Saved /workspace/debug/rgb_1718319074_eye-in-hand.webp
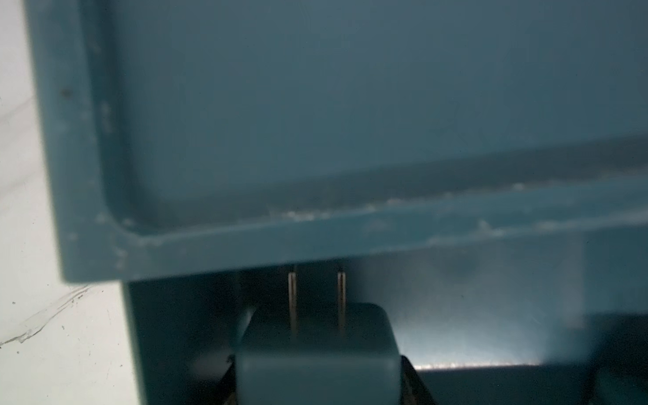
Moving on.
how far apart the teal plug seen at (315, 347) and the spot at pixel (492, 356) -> 3.3 in
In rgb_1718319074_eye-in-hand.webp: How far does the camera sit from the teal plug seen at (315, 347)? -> 2.8 in
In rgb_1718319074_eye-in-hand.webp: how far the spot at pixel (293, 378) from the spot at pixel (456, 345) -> 3.1 in
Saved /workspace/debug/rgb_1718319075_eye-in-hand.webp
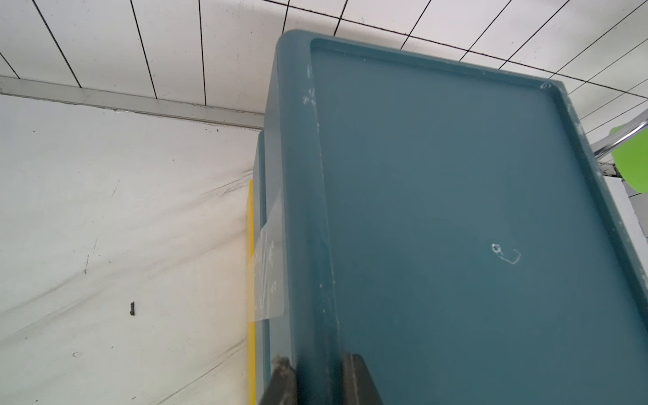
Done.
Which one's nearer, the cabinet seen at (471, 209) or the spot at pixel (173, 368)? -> The cabinet seen at (471, 209)
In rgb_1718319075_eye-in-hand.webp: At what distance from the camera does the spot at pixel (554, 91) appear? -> 7.7 in
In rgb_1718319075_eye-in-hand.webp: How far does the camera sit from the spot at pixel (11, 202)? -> 10.1 in
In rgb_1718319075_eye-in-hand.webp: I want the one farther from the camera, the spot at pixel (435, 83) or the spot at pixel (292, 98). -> The spot at pixel (435, 83)
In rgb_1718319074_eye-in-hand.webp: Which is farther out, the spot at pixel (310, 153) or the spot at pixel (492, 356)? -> The spot at pixel (492, 356)
